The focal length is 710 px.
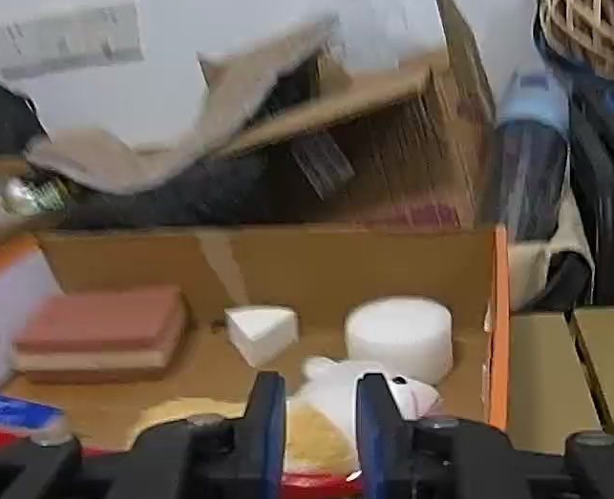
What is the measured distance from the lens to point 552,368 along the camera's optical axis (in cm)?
38.3

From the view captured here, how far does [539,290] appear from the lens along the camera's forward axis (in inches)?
18.95

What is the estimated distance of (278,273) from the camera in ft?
1.512

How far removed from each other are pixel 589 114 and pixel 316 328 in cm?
35.8

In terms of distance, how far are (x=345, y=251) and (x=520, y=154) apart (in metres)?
0.219

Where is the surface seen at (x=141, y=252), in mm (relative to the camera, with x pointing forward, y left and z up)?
(475, 112, -2)

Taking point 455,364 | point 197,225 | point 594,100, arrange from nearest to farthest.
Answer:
point 455,364 < point 197,225 < point 594,100

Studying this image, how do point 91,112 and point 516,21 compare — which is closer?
point 516,21

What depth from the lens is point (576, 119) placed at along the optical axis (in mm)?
596

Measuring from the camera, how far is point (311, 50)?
2.334 feet

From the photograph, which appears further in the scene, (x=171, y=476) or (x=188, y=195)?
(x=188, y=195)

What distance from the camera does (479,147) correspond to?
625 millimetres

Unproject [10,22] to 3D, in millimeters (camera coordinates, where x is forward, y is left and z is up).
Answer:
(1037, 480, 363)

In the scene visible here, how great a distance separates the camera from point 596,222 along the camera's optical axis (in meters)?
0.448

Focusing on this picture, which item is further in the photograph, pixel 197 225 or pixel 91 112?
pixel 91 112

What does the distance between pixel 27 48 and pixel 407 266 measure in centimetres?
86.2

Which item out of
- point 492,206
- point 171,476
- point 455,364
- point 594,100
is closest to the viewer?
point 171,476

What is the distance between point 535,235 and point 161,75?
68.3 centimetres

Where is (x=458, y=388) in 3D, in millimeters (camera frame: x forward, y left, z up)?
(372, -81, -75)

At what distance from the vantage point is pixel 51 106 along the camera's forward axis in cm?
107.8

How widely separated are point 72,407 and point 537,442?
25.8cm

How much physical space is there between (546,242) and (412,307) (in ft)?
0.617

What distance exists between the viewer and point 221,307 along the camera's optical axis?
474 millimetres
